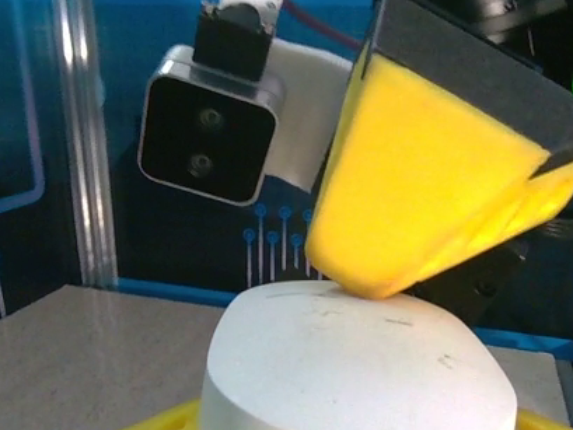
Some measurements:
distance camera the spot at [194, 261]
Measure in millimetres. A rough figure will do. Tell me briefly.
Answer: Estimated at 854 mm.
Find the depth of the spot at [116, 244]. Measure in millimetres. A rough figure will do. Answer in a sentence.
Answer: It's roughly 894 mm from the lens.
Please report the distance between the lens and the spot at [142, 406]. Measure in millimetres. A rough figure will do. Answer in a sentence.
Answer: I'd say 554 mm.
Would you say the spot at [360, 416] lies more than 100 mm from where the camera is?
Answer: Nope.
Quick one: the spot at [192, 200] nearer the lens than the spot at [435, 23]?
Answer: Nope.
What distance separates the spot at [7, 73] from the camera in millimetres? A rough figure will do. Answer in a sentence.
Answer: That's 728 mm.
Estimate the true distance between the spot at [192, 200] and the spot at [194, 261]. Measure in millimetres. A rough figure will do. Tell me briefly.
Answer: About 96 mm, straight-line.
